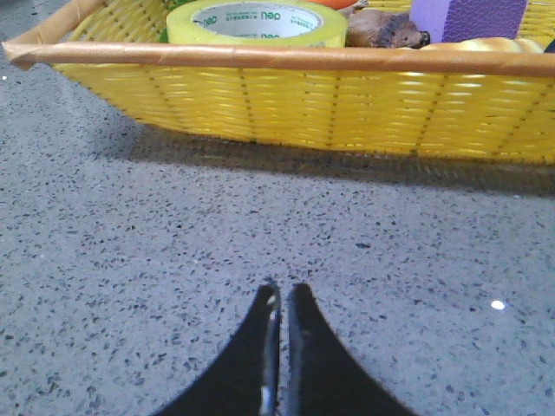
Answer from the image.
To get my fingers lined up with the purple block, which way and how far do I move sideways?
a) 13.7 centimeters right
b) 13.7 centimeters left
a) 13.7 centimeters right
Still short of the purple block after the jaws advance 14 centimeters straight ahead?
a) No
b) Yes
b) Yes
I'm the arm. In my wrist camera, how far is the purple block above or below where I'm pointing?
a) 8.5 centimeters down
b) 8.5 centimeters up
b) 8.5 centimeters up
